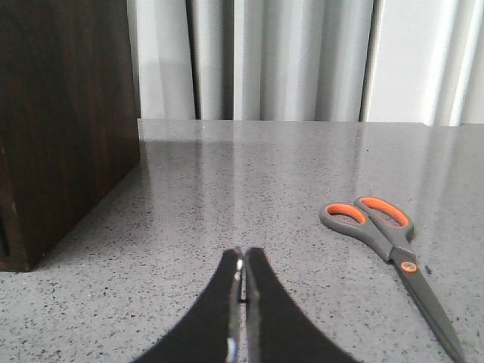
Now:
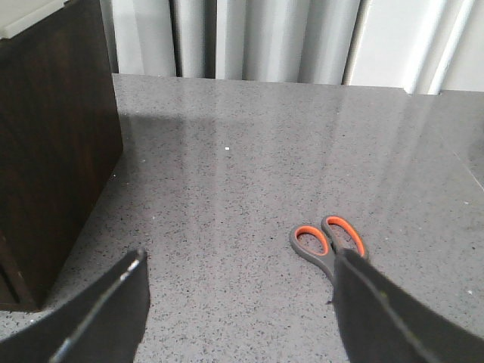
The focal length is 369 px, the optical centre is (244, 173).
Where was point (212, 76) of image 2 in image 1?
[230, 118]
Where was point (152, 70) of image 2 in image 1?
[173, 113]
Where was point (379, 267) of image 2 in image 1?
[429, 239]
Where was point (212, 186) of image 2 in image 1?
[231, 183]
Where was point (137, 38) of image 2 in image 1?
[160, 83]
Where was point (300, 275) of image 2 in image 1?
[336, 245]
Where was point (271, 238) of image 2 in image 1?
[298, 218]
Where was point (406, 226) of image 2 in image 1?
[452, 209]
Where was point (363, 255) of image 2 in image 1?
[407, 224]
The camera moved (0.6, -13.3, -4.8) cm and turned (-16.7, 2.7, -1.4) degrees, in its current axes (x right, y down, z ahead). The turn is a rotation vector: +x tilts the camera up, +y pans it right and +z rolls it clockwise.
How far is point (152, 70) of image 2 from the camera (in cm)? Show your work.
Same point in image 1: (173, 113)
Lens distortion: small
Corrected for the turn = (173, 113) rotated by (16.7, -2.7, 1.4) degrees = (150, -10)
Disparity in y = -10 − 70 = -80 px
Pixels from centre = -10 − 173 = -183 px
Depth = (focal length × move down − pixels from centre × move ahead) / disparity = (369 × (-13.3) − (-183) × (-4.8)) / (-80) = (-4907.7 − 878.4) / (-80) = -5786.1 / (-80) = 72.3 cm
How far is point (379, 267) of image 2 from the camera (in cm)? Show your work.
Same point in image 1: (429, 239)
Lens distortion: small
Corrected for the turn = (429, 239) rotated by (16.7, -2.7, 1.4) degrees = (406, 134)
Disparity in y = 134 − 267 = -133 px
Pixels from centre = 134 − 173 = -39 px
Depth = (focal length × move down − pixels from centre × move ahead) / disparity = (369 × (-13.3) − (-39) × (-4.8)) / (-133) = (-4907.7 − 187.2) / (-133) = -5094.9 / (-133) = 38.3 cm
